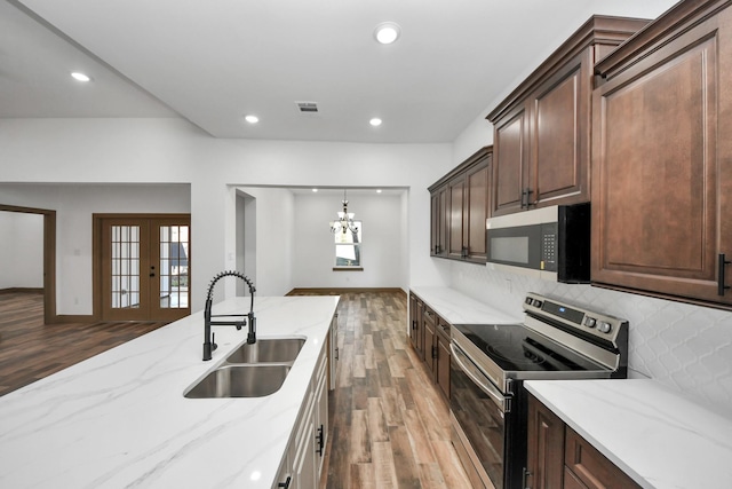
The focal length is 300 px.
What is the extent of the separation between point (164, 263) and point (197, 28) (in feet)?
16.3

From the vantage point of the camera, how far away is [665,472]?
2.67ft

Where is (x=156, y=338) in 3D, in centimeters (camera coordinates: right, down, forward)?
(-131, 58, 187)

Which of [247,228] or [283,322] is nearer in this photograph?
[283,322]

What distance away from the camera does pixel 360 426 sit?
8.16 ft

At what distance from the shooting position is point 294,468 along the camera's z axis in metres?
1.07

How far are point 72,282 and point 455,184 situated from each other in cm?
685

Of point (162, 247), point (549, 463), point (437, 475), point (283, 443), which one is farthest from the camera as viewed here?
point (162, 247)

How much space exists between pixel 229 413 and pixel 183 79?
2769 mm

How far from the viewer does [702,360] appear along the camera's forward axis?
1189 millimetres

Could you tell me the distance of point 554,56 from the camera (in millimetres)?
1480

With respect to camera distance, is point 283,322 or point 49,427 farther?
point 283,322

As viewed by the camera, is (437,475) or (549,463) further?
(437,475)

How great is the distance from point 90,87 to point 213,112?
1.27 metres

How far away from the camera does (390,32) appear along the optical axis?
6.46ft

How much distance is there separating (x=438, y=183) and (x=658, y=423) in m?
3.06

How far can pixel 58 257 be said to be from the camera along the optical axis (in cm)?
543

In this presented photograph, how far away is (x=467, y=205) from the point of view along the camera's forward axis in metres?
2.91

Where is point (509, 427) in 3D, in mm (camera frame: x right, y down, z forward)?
(679, 866, 1422)

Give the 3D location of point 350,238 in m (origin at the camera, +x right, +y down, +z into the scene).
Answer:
(-0.46, -0.17, 8.90)

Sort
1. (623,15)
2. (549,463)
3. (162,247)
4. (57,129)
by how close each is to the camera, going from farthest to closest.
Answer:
1. (162,247)
2. (57,129)
3. (623,15)
4. (549,463)

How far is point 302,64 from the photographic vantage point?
2.37 metres

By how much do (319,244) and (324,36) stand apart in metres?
7.11
